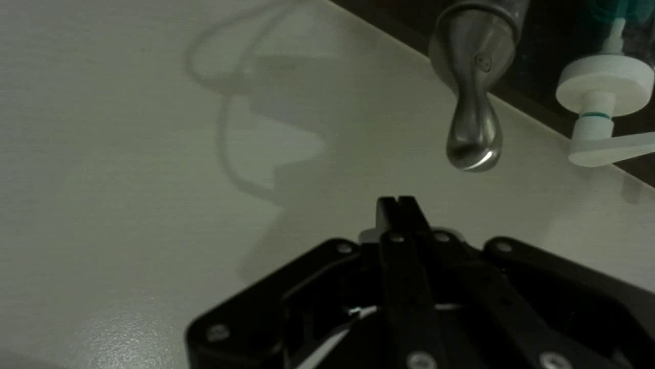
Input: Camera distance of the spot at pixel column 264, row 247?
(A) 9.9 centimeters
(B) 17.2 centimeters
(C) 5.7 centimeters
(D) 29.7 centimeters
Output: (D)
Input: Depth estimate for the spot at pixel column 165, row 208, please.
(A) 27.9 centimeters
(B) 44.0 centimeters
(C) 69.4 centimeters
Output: (A)
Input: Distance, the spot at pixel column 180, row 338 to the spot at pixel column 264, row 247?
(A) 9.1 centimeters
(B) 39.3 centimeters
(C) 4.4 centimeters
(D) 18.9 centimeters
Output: (A)
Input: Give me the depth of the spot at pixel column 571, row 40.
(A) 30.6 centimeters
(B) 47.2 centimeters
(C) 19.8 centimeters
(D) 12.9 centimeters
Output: (A)
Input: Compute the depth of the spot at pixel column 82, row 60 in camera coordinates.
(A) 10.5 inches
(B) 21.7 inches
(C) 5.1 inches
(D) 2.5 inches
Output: (A)
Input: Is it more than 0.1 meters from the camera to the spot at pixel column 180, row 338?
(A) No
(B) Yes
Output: (B)
